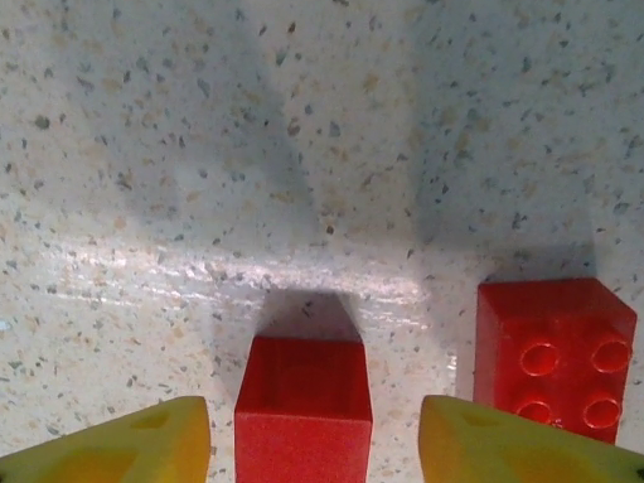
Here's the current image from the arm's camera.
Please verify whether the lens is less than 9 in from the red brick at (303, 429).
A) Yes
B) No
A)
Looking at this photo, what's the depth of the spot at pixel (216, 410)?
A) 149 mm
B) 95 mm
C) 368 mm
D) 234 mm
A)
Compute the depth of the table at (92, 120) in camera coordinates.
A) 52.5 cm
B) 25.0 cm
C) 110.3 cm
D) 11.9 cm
D)
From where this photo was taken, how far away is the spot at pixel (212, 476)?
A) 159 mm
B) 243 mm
A)
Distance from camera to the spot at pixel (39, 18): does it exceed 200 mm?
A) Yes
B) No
B)
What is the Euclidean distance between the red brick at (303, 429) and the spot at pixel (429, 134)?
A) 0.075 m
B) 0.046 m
A)
